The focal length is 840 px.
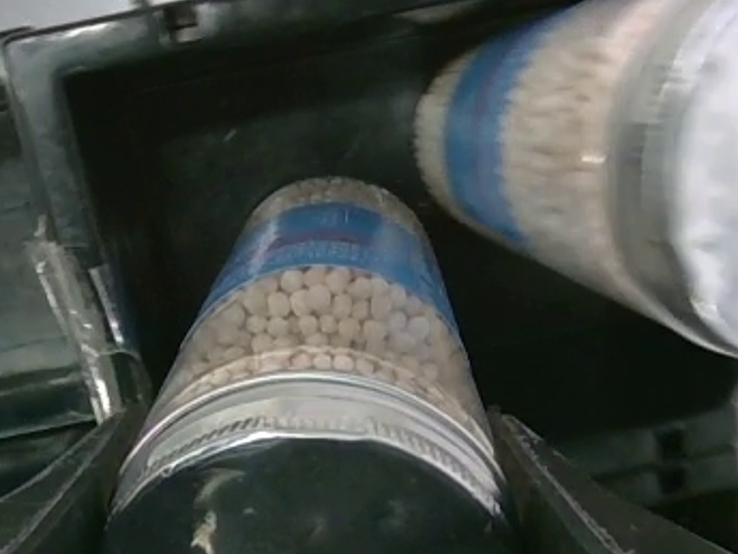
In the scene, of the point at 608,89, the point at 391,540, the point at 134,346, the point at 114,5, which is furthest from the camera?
the point at 114,5

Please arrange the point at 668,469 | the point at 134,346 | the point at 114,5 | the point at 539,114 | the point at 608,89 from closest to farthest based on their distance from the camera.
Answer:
the point at 608,89 < the point at 539,114 < the point at 134,346 < the point at 668,469 < the point at 114,5

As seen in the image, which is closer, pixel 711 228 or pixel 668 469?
pixel 711 228

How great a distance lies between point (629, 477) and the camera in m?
0.196

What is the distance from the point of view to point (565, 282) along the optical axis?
10.58 inches

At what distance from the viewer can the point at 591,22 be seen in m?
0.149

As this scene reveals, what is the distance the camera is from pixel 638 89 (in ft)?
0.377

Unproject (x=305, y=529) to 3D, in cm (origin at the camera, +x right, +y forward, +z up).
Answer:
(-0.7, 9.8, -3.0)

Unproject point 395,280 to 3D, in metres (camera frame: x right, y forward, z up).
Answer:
(0.005, 0.154, -0.001)

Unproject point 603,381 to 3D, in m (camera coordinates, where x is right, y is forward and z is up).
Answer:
(0.061, 0.221, -0.027)

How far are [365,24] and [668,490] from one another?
0.128 m

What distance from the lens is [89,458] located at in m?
0.117

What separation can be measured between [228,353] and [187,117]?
140 millimetres

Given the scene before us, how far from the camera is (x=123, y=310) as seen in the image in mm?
174

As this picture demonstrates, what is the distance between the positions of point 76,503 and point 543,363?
174 mm

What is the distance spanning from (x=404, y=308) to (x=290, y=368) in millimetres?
36

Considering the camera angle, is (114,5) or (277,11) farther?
(114,5)

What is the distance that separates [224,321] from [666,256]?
6.8cm

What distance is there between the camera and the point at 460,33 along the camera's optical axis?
0.229m

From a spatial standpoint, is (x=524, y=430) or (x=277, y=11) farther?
(x=277, y=11)

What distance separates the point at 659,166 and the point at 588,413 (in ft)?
0.351

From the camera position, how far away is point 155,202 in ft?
0.819

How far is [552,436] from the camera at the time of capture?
0.198 metres
